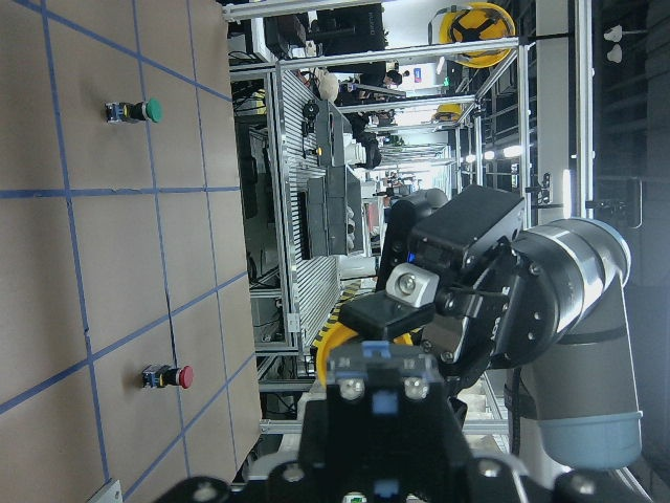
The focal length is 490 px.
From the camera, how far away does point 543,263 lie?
0.266 m

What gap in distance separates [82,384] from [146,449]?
0.221m

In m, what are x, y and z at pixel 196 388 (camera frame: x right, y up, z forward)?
(-0.303, -0.288, 1.039)

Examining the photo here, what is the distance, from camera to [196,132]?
1092 mm

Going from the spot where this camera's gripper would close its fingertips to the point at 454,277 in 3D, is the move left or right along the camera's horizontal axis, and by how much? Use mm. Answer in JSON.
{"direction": "right", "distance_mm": 36}

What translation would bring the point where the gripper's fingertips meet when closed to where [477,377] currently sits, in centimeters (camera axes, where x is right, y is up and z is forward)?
(5.5, -0.2, 7.3)

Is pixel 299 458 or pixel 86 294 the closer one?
pixel 299 458

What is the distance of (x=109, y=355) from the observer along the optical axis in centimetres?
74.6

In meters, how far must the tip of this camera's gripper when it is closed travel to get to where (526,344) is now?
0.138

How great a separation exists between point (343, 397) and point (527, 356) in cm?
17.9

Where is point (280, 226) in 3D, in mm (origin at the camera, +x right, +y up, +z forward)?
(-237, 109, 1990)

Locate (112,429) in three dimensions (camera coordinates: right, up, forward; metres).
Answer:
(-0.348, -0.271, 0.748)

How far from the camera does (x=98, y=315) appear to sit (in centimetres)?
72.7

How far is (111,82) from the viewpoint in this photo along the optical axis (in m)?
0.780

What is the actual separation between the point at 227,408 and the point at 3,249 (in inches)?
30.09

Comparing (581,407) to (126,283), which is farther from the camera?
(126,283)

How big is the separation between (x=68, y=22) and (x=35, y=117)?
171mm

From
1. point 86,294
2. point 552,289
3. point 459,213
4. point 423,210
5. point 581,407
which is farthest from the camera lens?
point 86,294

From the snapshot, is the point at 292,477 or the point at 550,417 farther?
the point at 550,417

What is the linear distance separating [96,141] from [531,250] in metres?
0.685

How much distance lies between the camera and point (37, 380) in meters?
0.601

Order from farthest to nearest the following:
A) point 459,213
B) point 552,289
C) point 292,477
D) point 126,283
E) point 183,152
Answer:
1. point 183,152
2. point 126,283
3. point 552,289
4. point 459,213
5. point 292,477

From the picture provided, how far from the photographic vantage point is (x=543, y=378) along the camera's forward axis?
378mm

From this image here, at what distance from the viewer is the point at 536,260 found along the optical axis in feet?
0.871

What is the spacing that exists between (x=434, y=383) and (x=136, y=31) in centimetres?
93.7

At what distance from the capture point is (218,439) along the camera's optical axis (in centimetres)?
114.1

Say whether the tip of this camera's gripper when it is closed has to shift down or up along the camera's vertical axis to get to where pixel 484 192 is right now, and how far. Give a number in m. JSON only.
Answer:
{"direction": "up", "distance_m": 0.087}
